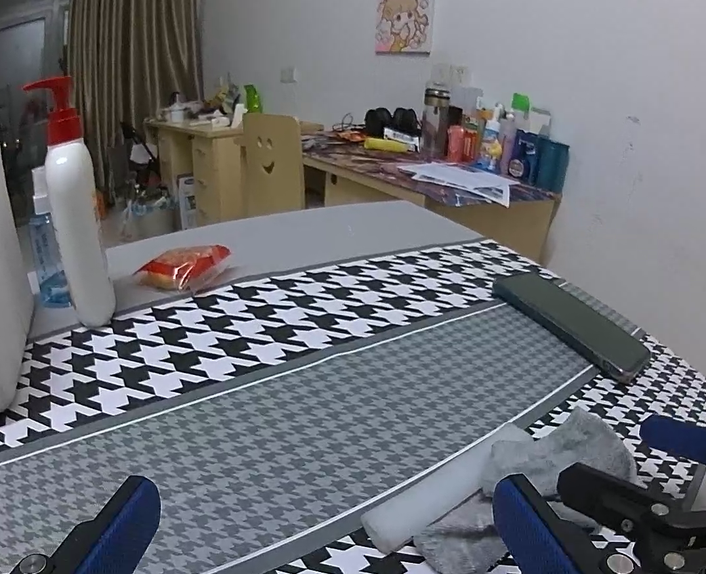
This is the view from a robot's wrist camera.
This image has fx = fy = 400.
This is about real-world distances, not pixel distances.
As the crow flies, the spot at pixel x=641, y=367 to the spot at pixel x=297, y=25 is 223.4 cm.
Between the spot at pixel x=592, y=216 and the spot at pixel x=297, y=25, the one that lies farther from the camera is the spot at pixel x=297, y=25.
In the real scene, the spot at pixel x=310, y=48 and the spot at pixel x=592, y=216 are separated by 157.3 cm, point to point.
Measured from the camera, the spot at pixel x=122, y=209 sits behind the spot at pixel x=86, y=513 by 276.5 cm.
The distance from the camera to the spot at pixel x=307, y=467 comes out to 18.5 cm.
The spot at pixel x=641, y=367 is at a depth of 28.0 cm.
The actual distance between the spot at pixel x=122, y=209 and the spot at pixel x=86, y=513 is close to 336.3 cm.
